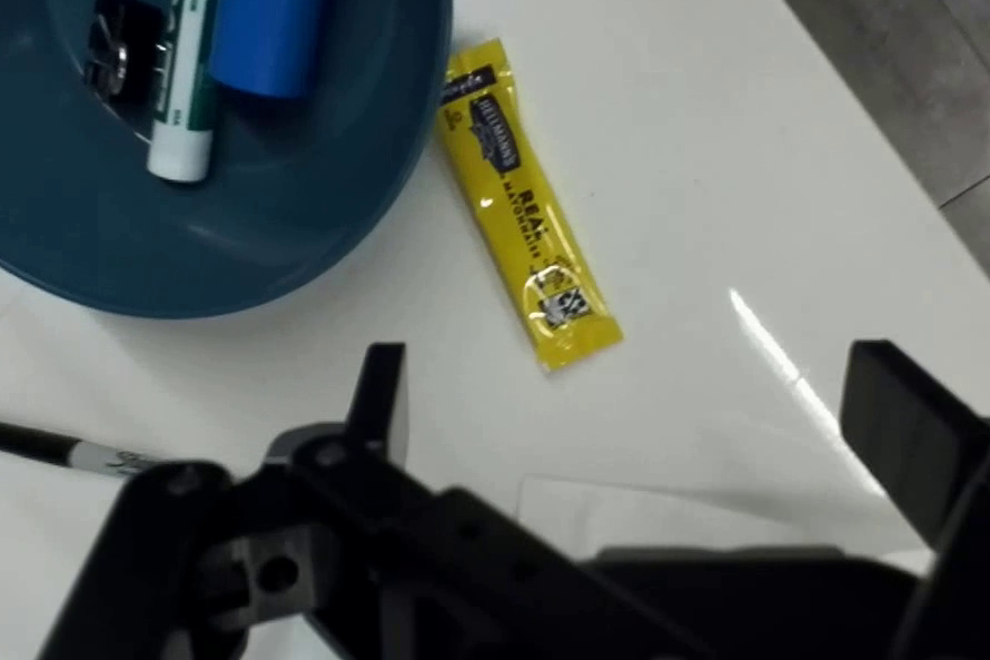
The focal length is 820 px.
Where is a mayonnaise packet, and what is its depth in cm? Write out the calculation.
Location: (527, 204)
Edges: (477, 223), (553, 191)
Apparent size = √((553 − 477)² + (223 − 191)²) = 82 px
Real size ≈ 2.7 cm
Depth = focal length × real size ÷ apparent size = 820 × 2.7 ÷ 82 = 27.0 cm
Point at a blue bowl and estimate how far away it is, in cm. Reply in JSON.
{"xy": [38, 249], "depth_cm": 23.9}
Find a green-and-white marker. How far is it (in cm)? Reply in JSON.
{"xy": [195, 26], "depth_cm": 24.8}
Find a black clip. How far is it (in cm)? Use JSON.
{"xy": [120, 48], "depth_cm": 25.9}
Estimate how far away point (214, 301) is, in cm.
23.3
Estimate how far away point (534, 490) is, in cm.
30.3
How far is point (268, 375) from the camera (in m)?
0.31
